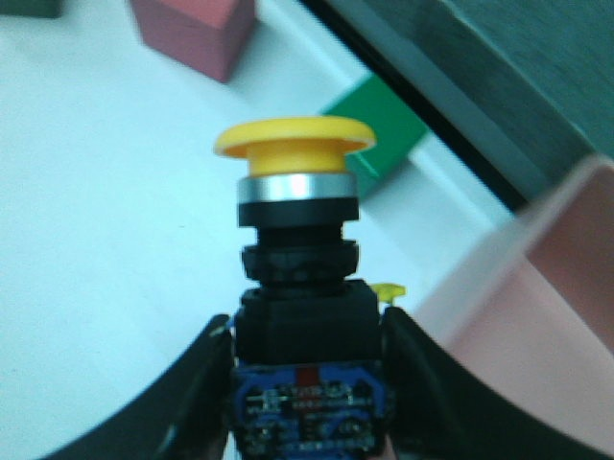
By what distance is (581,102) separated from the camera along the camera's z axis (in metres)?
0.243

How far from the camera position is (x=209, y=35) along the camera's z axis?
0.893 feet

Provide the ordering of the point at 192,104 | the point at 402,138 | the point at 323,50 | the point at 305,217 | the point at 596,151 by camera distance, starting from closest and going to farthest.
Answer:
the point at 305,217 → the point at 596,151 → the point at 402,138 → the point at 192,104 → the point at 323,50

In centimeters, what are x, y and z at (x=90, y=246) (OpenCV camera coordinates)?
(-12.4, 1.6, 27.6)

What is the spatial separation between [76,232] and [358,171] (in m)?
0.168

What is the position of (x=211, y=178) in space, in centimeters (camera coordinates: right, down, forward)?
(-5.9, -2.6, 30.0)

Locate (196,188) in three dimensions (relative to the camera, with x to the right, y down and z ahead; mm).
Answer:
(-68, -19, 297)

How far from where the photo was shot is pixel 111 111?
30.0 cm

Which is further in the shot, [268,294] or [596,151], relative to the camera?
[596,151]

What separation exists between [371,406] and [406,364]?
0.011 m

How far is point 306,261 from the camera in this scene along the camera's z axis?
97 millimetres

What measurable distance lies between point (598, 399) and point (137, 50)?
37.4 centimetres

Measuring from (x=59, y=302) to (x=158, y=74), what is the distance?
0.155m

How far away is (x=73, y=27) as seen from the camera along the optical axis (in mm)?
310

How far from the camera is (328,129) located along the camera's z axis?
0.099 m

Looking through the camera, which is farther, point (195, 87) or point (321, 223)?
point (195, 87)

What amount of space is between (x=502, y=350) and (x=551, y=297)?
0.051 metres

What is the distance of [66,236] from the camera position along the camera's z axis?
275mm

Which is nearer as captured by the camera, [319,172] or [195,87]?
[319,172]

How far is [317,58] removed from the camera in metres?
0.332

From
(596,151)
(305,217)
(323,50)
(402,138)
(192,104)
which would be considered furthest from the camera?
(323,50)

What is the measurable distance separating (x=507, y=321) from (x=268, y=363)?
0.835ft

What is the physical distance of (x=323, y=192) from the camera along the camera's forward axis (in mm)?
98
